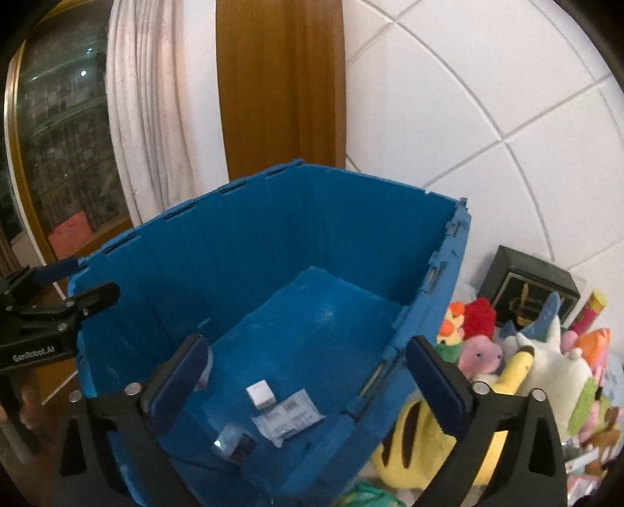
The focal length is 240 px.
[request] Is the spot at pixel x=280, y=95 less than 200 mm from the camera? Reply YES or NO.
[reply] NO
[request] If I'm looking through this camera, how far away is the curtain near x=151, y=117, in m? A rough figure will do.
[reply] about 0.85 m
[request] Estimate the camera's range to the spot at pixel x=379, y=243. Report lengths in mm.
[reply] about 534 mm
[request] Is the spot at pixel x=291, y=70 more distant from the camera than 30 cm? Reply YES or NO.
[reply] YES
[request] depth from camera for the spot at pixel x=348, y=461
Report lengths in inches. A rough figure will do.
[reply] about 4 in
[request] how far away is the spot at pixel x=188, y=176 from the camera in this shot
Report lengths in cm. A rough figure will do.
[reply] about 124 cm
